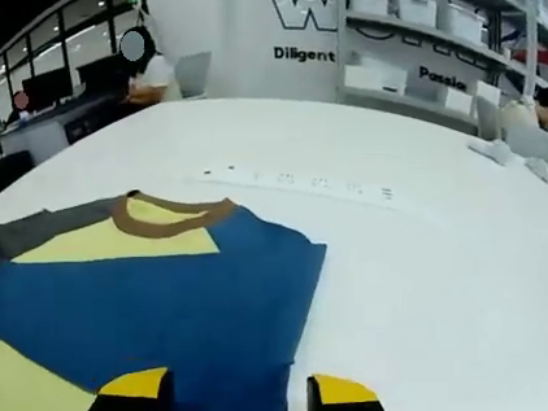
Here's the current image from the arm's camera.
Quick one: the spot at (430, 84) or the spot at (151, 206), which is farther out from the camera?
The spot at (430, 84)
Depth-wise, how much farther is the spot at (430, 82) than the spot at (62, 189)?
1.670 meters
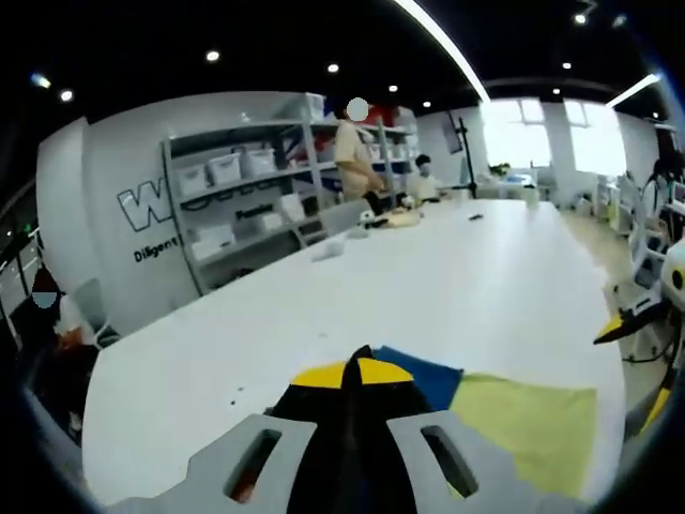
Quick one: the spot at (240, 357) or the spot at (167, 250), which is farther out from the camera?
The spot at (167, 250)
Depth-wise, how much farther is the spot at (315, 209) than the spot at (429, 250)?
2.121 meters
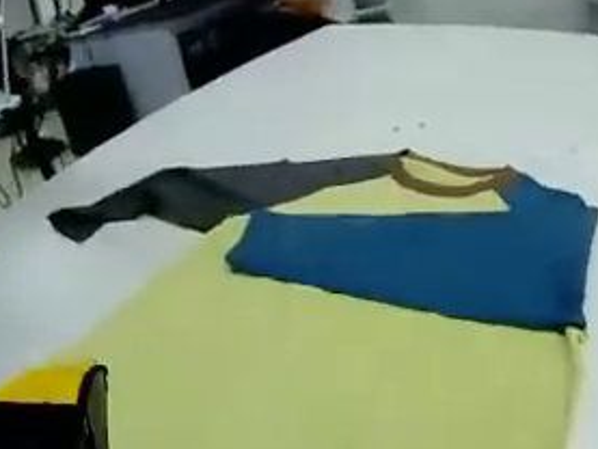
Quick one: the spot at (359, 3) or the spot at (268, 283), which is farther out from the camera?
The spot at (359, 3)
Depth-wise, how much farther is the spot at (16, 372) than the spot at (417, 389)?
0.067 meters
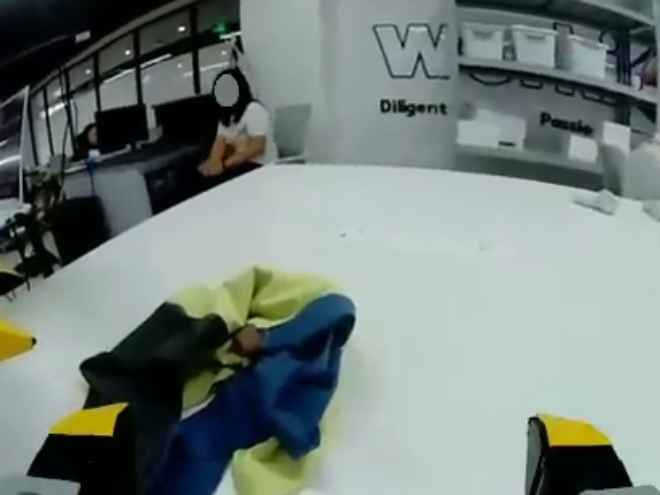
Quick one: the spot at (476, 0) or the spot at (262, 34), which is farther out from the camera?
The spot at (262, 34)
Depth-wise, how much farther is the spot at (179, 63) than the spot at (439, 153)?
0.736 meters
